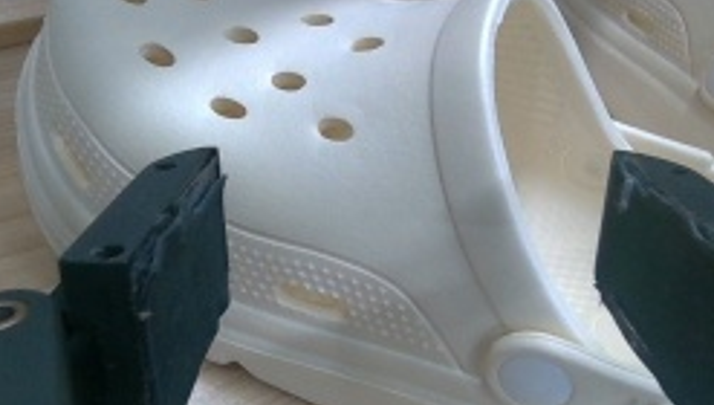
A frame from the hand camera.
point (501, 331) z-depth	5 in
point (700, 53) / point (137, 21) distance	9 in
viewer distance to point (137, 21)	6 in
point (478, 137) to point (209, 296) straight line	2 in
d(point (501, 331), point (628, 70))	8 in
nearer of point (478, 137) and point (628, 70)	point (478, 137)
